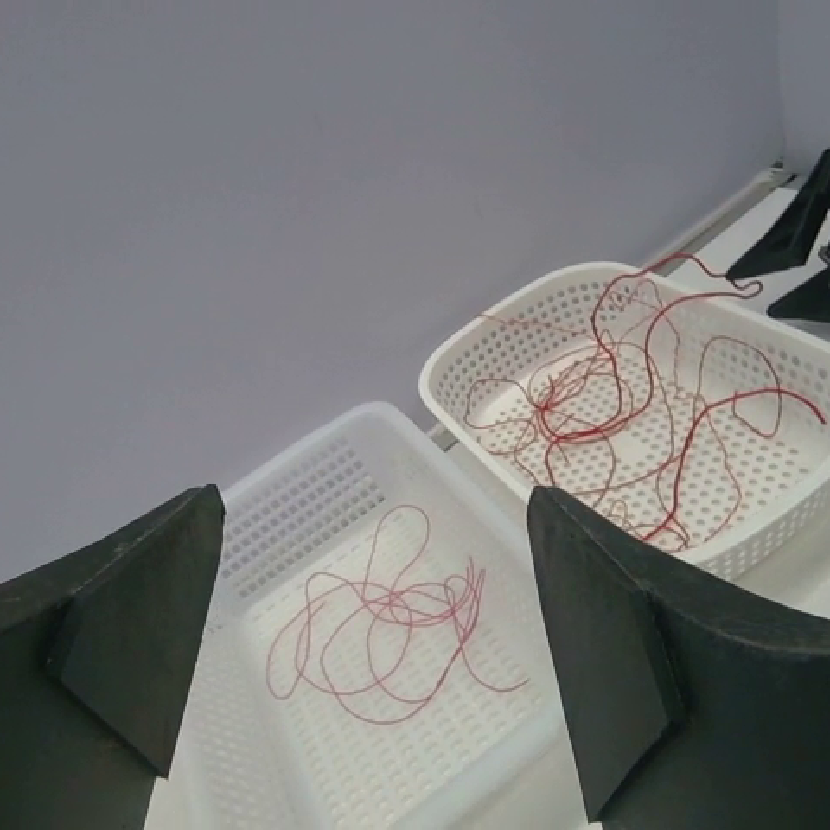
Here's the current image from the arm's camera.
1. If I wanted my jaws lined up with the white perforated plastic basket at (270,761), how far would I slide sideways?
8.9 cm to the left.
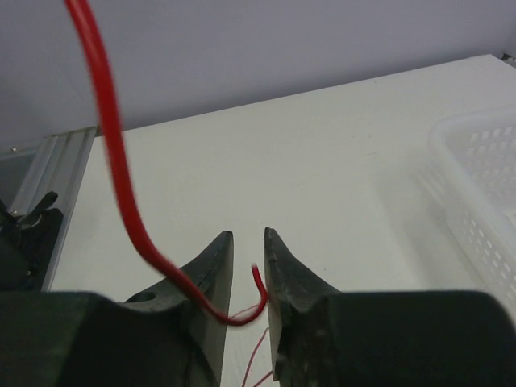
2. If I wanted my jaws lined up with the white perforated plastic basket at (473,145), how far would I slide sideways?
19.9 cm to the right.
